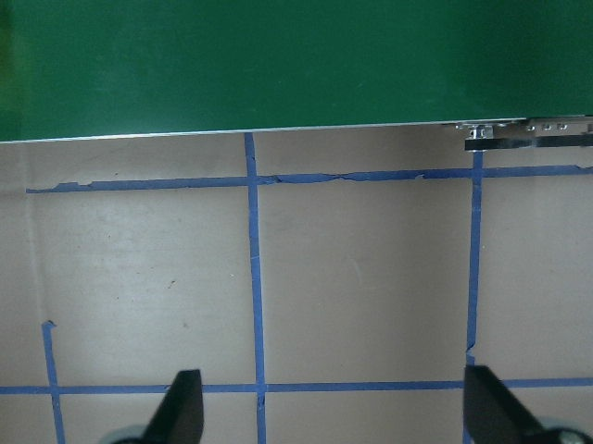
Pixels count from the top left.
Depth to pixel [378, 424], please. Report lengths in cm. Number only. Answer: 49.9
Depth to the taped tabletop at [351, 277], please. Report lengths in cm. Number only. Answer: 47.2
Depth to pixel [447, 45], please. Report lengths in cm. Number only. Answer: 36.7
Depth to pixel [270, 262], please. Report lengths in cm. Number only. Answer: 47.3
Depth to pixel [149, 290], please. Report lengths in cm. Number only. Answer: 48.3
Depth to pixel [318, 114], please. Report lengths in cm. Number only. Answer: 37.5
